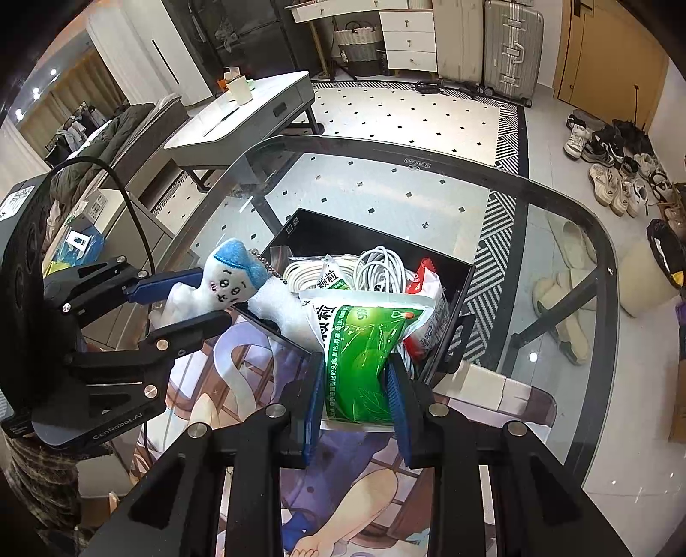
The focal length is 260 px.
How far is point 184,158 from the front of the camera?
0.913 meters

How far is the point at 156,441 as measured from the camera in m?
0.239

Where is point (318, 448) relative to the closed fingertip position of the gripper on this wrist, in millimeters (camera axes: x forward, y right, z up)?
(90, -36, -107)

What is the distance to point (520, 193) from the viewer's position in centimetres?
32.2

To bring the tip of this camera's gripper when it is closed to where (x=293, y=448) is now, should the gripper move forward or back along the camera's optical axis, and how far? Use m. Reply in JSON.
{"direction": "back", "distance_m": 0.062}

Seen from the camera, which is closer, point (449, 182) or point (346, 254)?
point (346, 254)

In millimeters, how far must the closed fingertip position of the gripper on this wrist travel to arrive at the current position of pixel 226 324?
86

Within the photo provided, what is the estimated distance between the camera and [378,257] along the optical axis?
0.226 meters

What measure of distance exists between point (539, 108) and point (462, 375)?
1.897m

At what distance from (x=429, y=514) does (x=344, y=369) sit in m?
0.196

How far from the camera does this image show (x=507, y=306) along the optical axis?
0.665m

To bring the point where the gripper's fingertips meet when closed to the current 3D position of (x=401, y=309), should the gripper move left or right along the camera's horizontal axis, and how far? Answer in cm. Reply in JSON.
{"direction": "right", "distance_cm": 2.0}

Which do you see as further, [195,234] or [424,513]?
[195,234]

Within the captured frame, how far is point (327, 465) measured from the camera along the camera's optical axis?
21.2cm

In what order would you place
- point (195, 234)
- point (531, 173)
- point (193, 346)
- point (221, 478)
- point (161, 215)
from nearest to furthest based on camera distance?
1. point (221, 478)
2. point (193, 346)
3. point (195, 234)
4. point (531, 173)
5. point (161, 215)

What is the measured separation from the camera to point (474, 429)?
0.071 m

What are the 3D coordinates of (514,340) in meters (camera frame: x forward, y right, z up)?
(0.625, 0.439, -0.121)

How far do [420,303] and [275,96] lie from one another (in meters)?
1.106

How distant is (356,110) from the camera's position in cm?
121.5

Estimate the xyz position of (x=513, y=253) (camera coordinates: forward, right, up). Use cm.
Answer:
(72.0, 50.0, 13.7)

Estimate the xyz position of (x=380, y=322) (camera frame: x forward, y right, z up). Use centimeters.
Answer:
(11.4, 1.1, -1.1)

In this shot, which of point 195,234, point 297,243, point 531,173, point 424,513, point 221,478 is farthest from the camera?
point 531,173

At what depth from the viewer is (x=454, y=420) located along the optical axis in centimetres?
7.4

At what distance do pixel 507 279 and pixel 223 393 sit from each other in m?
0.765

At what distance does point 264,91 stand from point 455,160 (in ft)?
3.332

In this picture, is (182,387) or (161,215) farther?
(161,215)

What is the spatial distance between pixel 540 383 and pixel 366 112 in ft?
4.829
